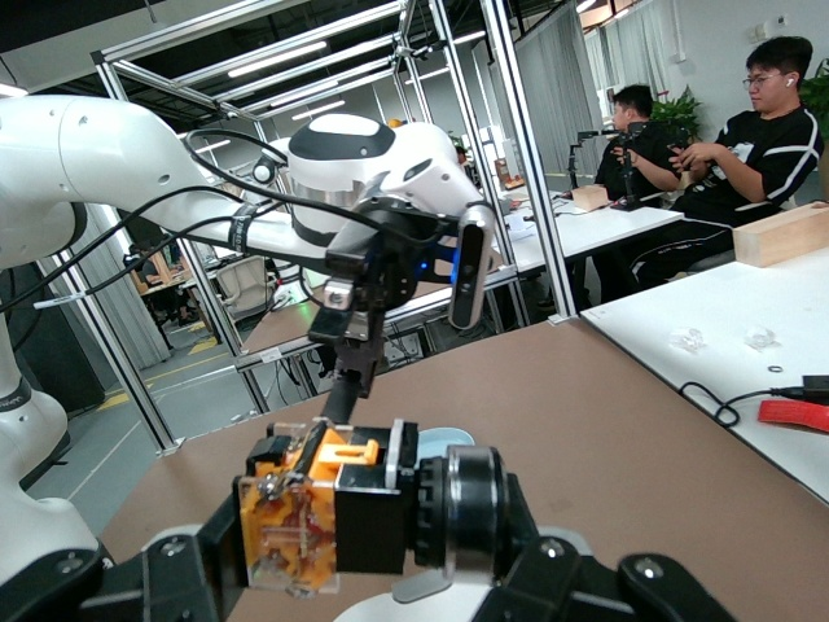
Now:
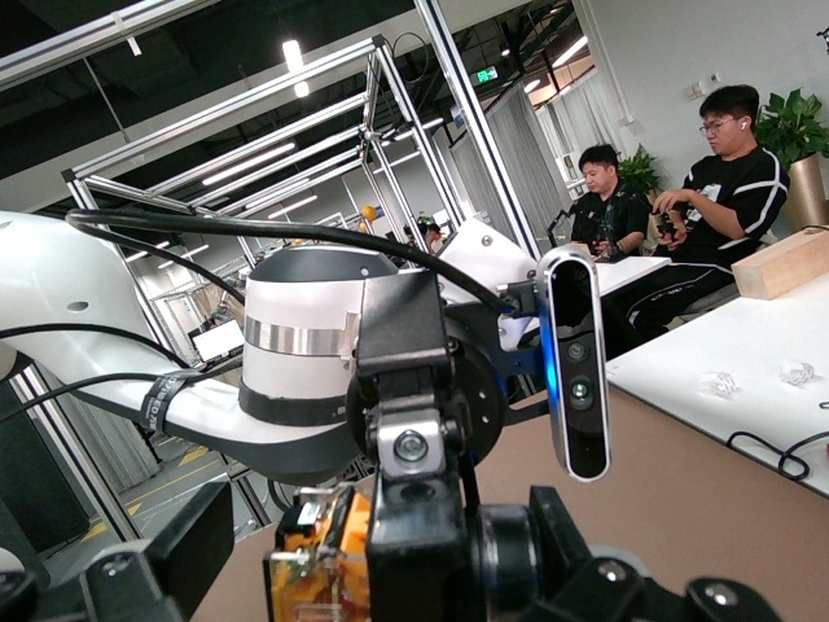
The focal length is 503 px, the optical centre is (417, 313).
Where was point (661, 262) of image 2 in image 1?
[674, 216]
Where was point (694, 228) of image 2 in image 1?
[717, 186]
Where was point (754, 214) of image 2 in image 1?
[780, 179]
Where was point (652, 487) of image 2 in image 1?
[604, 419]
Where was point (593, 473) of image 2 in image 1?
moved
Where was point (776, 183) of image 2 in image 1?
[809, 149]
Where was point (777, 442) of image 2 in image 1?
[721, 394]
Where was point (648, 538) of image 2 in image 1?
[589, 458]
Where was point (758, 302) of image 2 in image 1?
[749, 268]
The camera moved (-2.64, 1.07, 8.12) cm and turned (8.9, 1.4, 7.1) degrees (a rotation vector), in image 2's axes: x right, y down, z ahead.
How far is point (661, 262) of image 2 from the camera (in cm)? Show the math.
In image 1: (674, 216)
Lens distortion: small
With the camera's turn undone = (674, 216) rotated by (-8.9, -1.4, -7.1) degrees = (645, 267)
Shift in x = 645 - 661 = -16 px
Pixels from centre = 645 - 417 = 228 px
Depth = (focal length * move right - pixels from centre * move ahead) / shift = (503 * (-2.64) - 228 * 8.12) / (-16) = (-1327.92 - 1851.36) / (-16) = -3179.28 / (-16) = 198.7 cm
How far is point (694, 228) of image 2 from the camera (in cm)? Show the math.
In image 1: (717, 186)
Lens distortion: small
With the camera's turn undone = (717, 186) rotated by (-8.9, -1.4, -7.1) degrees = (679, 234)
Shift in x = 679 - 694 = -15 px
Pixels from centre = 679 - 417 = 262 px
Depth = (focal length * move right - pixels from centre * move ahead) / shift = (503 * (-2.64) - 262 * 8.12) / (-15) = (-1327.92 - 2127.44) / (-15) = -3455.36 / (-15) = 230.4 cm
